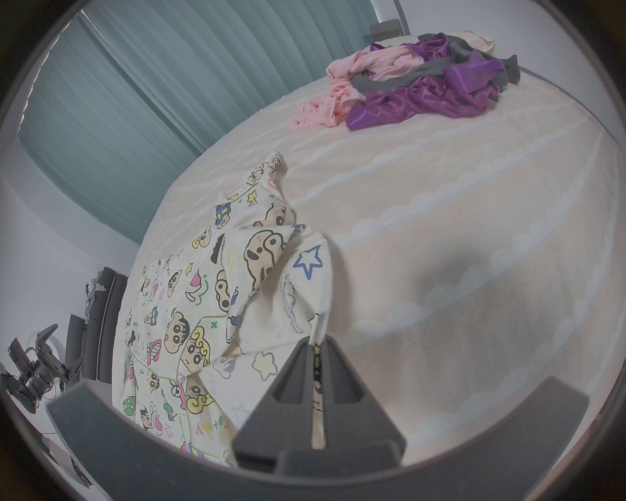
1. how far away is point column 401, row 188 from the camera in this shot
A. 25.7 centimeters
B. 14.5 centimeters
B.
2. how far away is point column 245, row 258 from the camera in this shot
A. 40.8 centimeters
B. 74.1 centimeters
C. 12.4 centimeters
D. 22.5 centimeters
C.
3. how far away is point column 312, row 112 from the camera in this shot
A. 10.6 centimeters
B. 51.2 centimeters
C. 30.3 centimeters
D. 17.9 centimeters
C.
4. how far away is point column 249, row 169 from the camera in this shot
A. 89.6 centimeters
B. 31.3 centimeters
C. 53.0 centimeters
B.
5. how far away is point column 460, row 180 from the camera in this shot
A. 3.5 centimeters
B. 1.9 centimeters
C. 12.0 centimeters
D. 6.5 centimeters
C.
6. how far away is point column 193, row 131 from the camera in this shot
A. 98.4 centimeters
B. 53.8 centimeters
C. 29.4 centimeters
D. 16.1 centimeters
A.
